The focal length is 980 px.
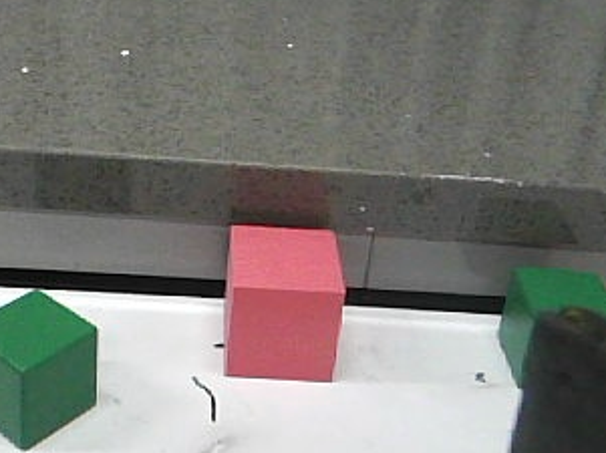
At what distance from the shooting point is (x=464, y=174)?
0.574 meters

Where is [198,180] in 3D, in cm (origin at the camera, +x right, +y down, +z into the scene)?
(-6.0, -2.6, 56.1)

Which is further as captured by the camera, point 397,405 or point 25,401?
point 397,405

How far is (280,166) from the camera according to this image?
0.560 meters

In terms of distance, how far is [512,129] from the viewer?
0.634m

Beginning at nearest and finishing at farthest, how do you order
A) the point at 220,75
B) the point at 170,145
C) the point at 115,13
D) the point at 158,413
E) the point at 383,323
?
the point at 158,413 → the point at 170,145 → the point at 383,323 → the point at 220,75 → the point at 115,13

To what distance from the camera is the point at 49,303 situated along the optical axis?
502 millimetres

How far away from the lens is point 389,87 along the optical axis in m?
0.670

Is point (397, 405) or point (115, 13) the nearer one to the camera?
point (397, 405)

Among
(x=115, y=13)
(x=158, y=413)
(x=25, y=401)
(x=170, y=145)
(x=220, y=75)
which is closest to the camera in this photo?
(x=25, y=401)

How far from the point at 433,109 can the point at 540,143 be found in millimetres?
70

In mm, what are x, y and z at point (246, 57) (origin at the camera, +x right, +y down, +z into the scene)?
(-39, -119, 689)

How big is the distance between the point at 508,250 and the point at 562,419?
51.0cm

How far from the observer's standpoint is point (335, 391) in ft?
1.796

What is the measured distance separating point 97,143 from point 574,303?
27.7cm

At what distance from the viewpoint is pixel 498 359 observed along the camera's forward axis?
0.587 meters

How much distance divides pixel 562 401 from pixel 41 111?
52.4 centimetres

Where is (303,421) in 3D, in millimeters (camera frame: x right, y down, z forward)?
(-1, 100, 525)

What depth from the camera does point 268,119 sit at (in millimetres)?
608

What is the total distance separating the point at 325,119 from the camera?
0.616 metres

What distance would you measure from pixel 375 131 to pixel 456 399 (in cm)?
16.5

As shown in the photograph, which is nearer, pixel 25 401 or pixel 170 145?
pixel 25 401

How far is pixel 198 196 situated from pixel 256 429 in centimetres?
13.6
